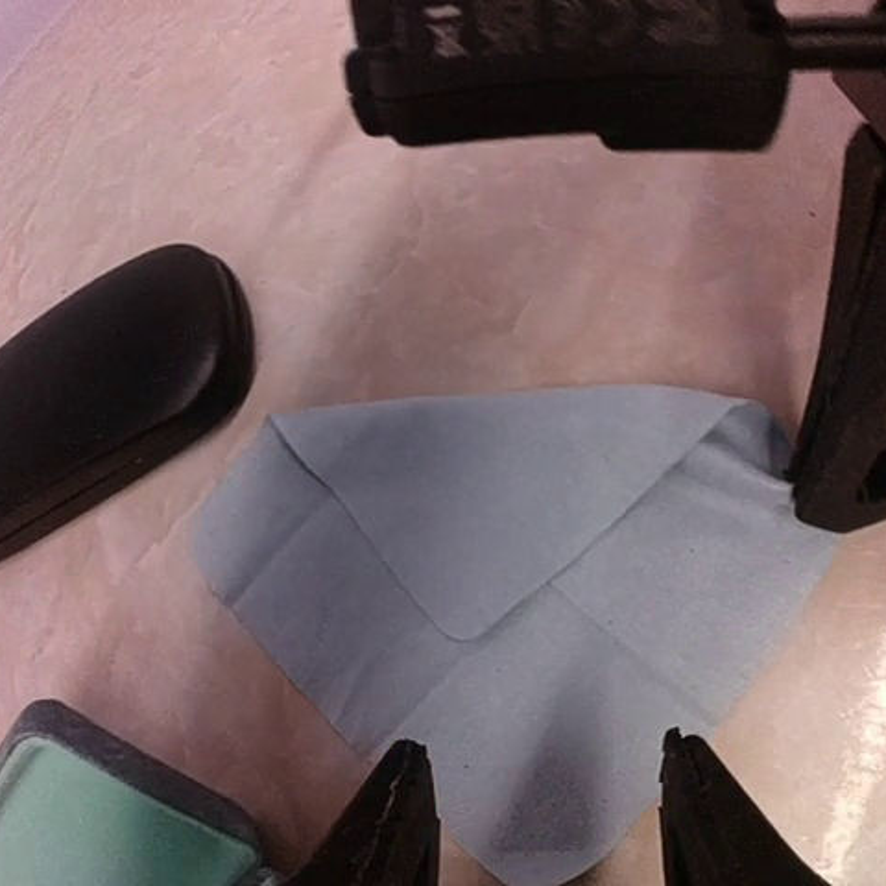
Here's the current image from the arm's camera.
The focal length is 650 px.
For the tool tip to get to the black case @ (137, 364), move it 110 mm left, 39 mm up and 86 mm forward.
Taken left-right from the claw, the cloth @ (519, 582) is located 5 mm left.
